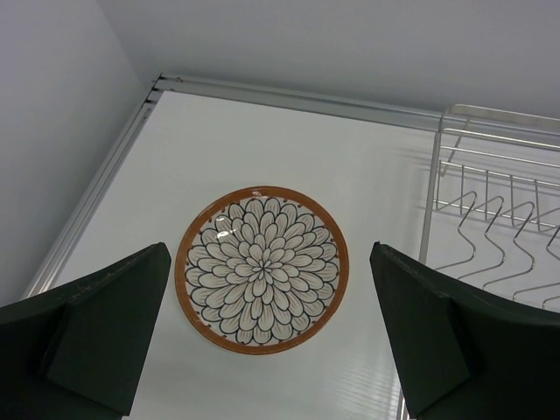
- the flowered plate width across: 0.202 m
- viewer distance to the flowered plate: 0.429 m
